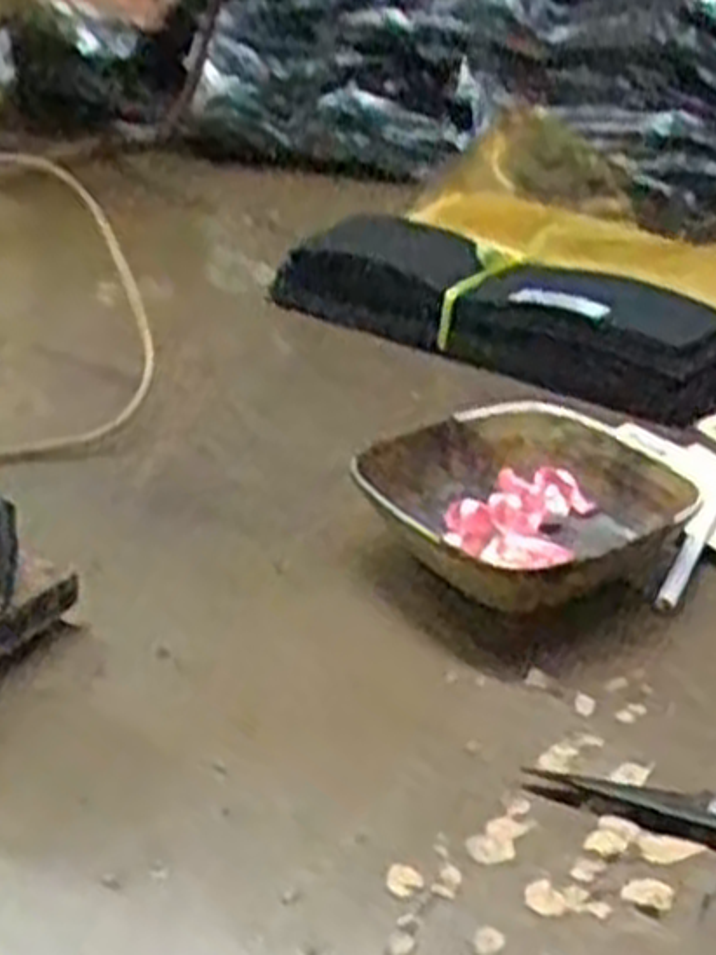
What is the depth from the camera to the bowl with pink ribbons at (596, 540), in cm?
60.2
